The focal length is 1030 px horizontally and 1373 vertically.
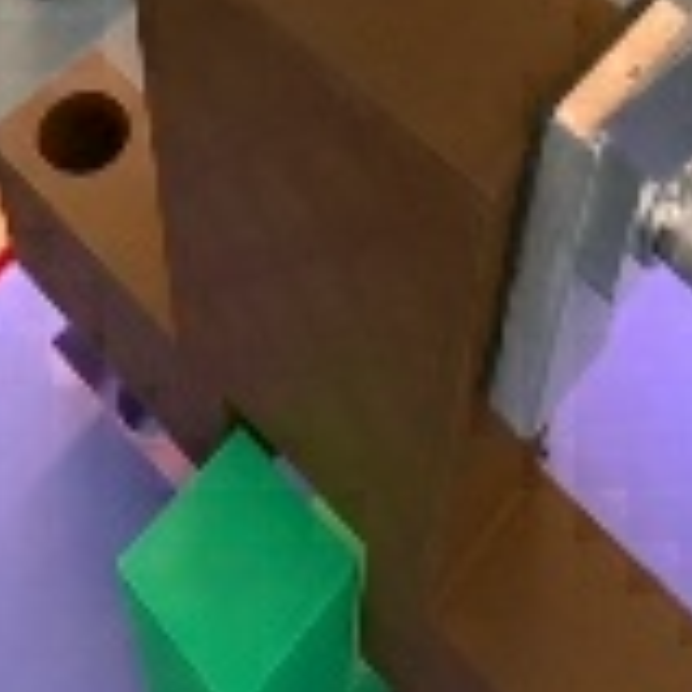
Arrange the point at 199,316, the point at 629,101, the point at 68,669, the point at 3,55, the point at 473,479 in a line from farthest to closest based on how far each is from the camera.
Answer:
1. the point at 3,55
2. the point at 68,669
3. the point at 199,316
4. the point at 473,479
5. the point at 629,101

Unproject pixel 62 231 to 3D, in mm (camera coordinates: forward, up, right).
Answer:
(215, 18, -60)

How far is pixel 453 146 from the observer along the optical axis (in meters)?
0.118

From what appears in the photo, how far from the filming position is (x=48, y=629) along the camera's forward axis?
22.4 cm

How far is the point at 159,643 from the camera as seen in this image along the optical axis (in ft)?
0.577

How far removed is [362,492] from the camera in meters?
0.169

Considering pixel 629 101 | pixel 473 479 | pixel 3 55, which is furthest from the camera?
pixel 3 55

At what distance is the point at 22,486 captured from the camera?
24.0cm

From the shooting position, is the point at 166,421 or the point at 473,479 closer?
the point at 473,479

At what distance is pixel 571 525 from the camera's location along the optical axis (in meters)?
0.181

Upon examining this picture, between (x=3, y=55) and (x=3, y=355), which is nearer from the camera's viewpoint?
(x=3, y=355)

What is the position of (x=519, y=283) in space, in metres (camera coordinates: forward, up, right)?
(0.128, 0.006, 0.021)

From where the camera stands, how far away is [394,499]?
0.162m

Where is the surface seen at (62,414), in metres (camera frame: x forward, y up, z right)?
(0.249, -0.013, -0.070)

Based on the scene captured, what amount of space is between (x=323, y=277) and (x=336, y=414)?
0.90 inches

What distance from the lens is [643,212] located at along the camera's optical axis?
0.108m

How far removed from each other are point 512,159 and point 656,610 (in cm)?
8.3

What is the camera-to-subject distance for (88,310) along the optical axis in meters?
0.225

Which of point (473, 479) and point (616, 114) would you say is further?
point (473, 479)

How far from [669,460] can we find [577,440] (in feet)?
0.072

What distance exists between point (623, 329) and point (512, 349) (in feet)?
0.472
